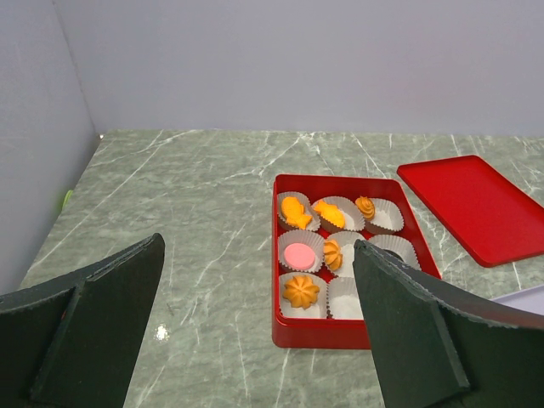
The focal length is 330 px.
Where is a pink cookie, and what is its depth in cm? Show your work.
Location: (299, 255)
Edges: (285, 256), (314, 256)
Size in pixels = 314 - 285 = 29 px
Actual size: about 4.2 cm
Distance = focal length * actual size / size in pixels = 330 * 4.2 / 29 = 47.8 cm
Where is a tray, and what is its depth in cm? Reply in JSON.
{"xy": [491, 217], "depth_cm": 56.6}
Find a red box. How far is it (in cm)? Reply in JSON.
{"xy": [299, 333], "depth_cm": 36.0}
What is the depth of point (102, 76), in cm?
64.2
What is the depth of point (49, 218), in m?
0.525
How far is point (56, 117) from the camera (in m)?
0.559
